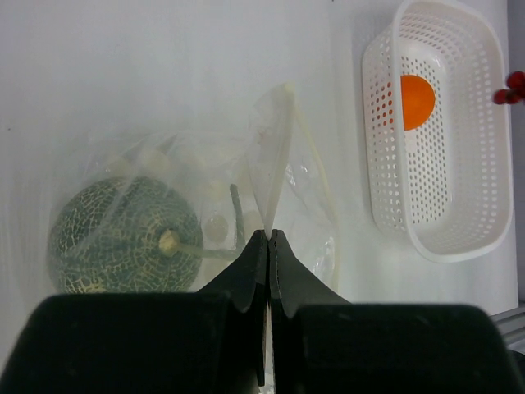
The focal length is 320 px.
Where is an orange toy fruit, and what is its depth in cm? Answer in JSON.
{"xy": [418, 98], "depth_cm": 42.5}
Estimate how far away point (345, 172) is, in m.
0.456
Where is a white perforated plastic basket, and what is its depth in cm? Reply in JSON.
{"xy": [440, 176], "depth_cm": 54.5}
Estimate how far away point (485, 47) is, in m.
0.495
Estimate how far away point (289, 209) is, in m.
0.423
